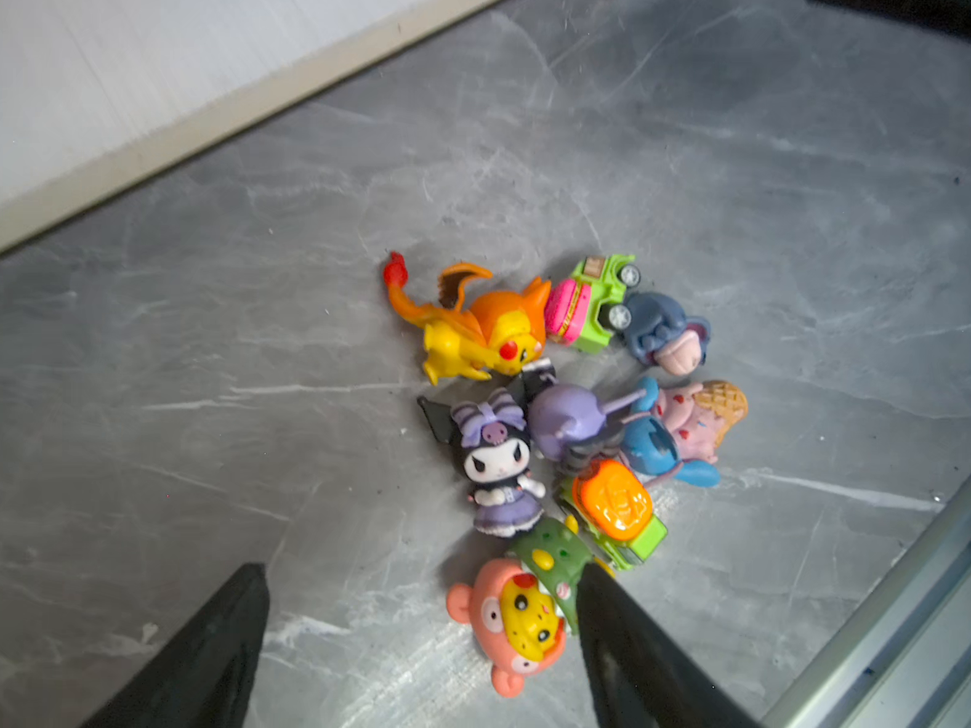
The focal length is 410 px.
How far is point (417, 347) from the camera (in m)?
0.218
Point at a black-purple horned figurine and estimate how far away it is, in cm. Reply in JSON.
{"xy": [483, 428], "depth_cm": 18.3}
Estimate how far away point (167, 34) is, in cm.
16.8
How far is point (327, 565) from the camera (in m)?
0.192
